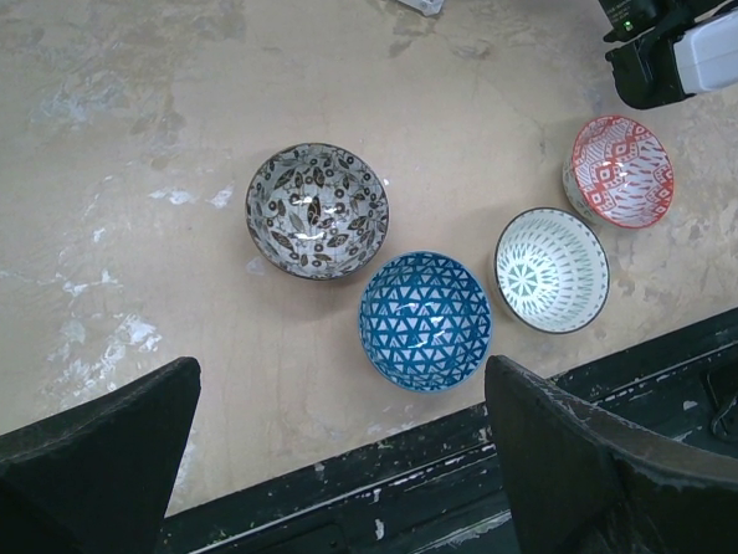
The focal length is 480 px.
Compare pixel x=18, y=287 with pixel x=706, y=398: which one is closer to the camera?
A) pixel x=706, y=398
B) pixel x=18, y=287
Answer:
B) pixel x=18, y=287
Tell me how far it is between the dark blue bowl seen at x=425, y=319 and pixel x=681, y=131.
A) 8.9 centimetres
B) 90.0 centimetres
C) 19.2 centimetres
D) 41.6 centimetres
Answer:
D) 41.6 centimetres
Report the depth value at pixel x=547, y=113.
A) 83.1 centimetres
B) 54.2 centimetres
Answer:
B) 54.2 centimetres
how much further back is the dark blue bowl seen at x=425, y=319 compared to pixel x=487, y=389
A) 17.2 centimetres
B) 30.3 centimetres
Answer:
B) 30.3 centimetres
Find the distance between pixel x=681, y=131 and the camera.
A) 58.4 centimetres
B) 32.6 centimetres
C) 10.2 centimetres
D) 18.2 centimetres
Answer:
A) 58.4 centimetres
Quick one: depth of pixel x=352, y=143?
A) 48.0 centimetres
B) 28.0 centimetres
C) 9.5 centimetres
D) 16.3 centimetres
Answer:
A) 48.0 centimetres
how far away is pixel x=352, y=143 from pixel x=547, y=113
A) 10.8 centimetres
B) 23.1 centimetres
C) 49.2 centimetres
D) 105.0 centimetres
Answer:
B) 23.1 centimetres
